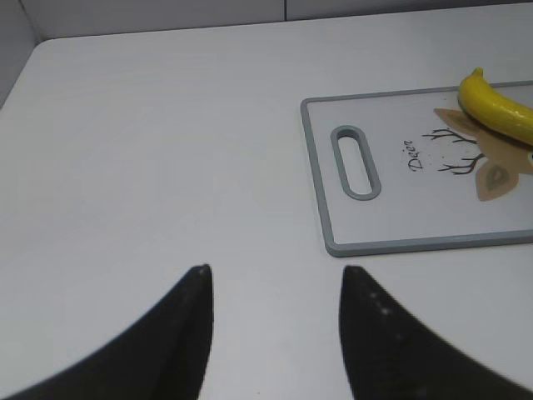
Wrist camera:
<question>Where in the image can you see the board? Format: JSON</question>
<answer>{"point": [333, 192]}</answer>
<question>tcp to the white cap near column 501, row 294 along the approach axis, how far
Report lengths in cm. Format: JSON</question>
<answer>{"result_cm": null}</answer>
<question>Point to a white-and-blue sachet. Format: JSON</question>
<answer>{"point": null}</answer>
